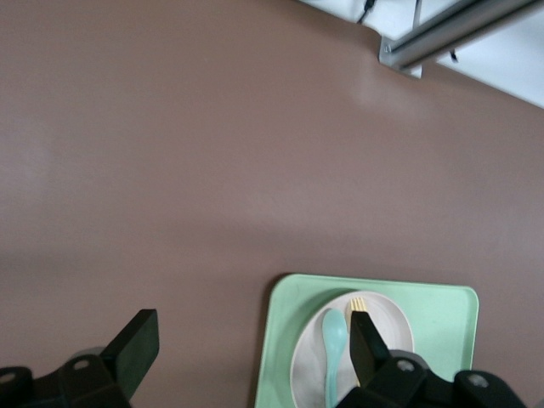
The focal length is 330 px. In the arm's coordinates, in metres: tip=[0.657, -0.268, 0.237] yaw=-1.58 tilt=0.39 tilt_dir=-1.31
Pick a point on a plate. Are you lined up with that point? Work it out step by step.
Plate: at (308, 363)
Spot straight below the gripper: (192, 265)
Offset right in the picture ≈ 0.143 m
Offset up in the picture ≈ -0.135 m
Picture right, in the arm's axes = (cos(yaw), sin(yaw)) = (cos(-1.58), sin(-1.58)) = (-0.009, -1.000)
Picture up, in the arm's axes = (-sin(yaw), cos(yaw)) = (1.000, -0.009)
Move = offset right × picture right + offset up × picture up = 0.143 × (-0.009, -1.000) + (-0.135) × (1.000, -0.009) = (-0.136, -0.142) m
New position = tip + move = (0.657, -0.268) + (-0.136, -0.142) = (0.521, -0.410) m
Length of the move = √((-0.136)² + (-0.142)²) = 0.197 m
Lined up (within 0.02 m)? 0.197 ≥ 0.02, so no
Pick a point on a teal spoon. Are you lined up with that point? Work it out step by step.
Teal spoon: at (335, 329)
Spot straight below the gripper: (192, 265)
Offset right in the picture ≈ 0.177 m
Offset up in the picture ≈ -0.092 m
Picture right, in the arm's axes = (cos(yaw), sin(yaw)) = (cos(-1.58), sin(-1.58)) = (-0.009, -1.000)
Picture up, in the arm's axes = (-sin(yaw), cos(yaw)) = (1.000, -0.009)
Move = offset right × picture right + offset up × picture up = 0.177 × (-0.009, -1.000) + (-0.092) × (1.000, -0.009) = (-0.094, -0.176) m
New position = tip + move = (0.657, -0.268) + (-0.094, -0.176) = (0.563, -0.444) m
Length of the move = √((-0.094)² + (-0.176)²) = 0.200 m
Lined up (within 0.02 m)? 0.200 ≥ 0.02, so no
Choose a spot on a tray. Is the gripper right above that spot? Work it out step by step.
Tray: at (440, 312)
Spot straight below the gripper: (192, 265)
Offset right in the picture ≈ 0.373 m
Offset up in the picture ≈ -0.101 m
Picture right, in the arm's axes = (cos(yaw), sin(yaw)) = (cos(-1.58), sin(-1.58)) = (-0.009, -1.000)
Picture up, in the arm's axes = (-sin(yaw), cos(yaw)) = (1.000, -0.009)
Move = offset right × picture right + offset up × picture up = 0.373 × (-0.009, -1.000) + (-0.101) × (1.000, -0.009) = (-0.104, -0.372) m
New position = tip + move = (0.657, -0.268) + (-0.104, -0.372) = (0.553, -0.640) m
Length of the move = √((-0.104)² + (-0.372)²) = 0.386 m
Lined up (within 0.02 m)? 0.386 ≥ 0.02, so no
